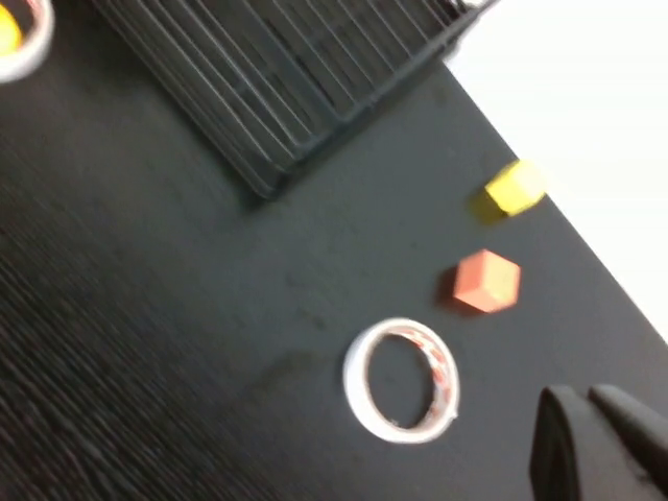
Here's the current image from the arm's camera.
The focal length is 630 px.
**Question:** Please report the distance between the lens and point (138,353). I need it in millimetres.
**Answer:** 431

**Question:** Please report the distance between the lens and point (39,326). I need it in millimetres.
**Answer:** 407

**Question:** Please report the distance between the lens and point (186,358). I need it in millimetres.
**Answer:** 445

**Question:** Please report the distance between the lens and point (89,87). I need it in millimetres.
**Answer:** 464

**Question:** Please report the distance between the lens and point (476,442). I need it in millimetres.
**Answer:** 543

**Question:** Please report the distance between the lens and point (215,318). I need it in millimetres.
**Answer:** 463

